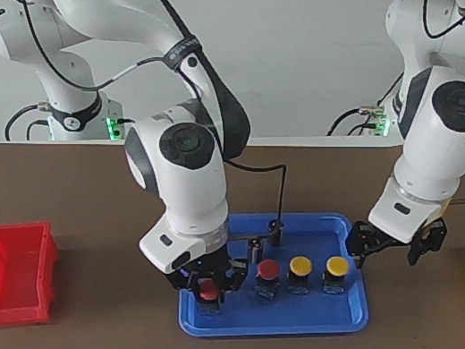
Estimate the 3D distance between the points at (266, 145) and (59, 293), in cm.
55.5
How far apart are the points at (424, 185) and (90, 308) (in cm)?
61.5
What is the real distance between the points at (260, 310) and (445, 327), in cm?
33.3
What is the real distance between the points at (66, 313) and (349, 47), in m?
1.280
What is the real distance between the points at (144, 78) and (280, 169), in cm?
86.2
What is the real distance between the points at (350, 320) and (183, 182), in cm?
45.8
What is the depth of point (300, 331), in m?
0.963
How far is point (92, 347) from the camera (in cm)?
94.9
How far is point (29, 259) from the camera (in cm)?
104.3
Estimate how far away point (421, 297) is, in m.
1.019
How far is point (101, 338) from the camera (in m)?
0.961
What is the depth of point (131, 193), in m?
1.154
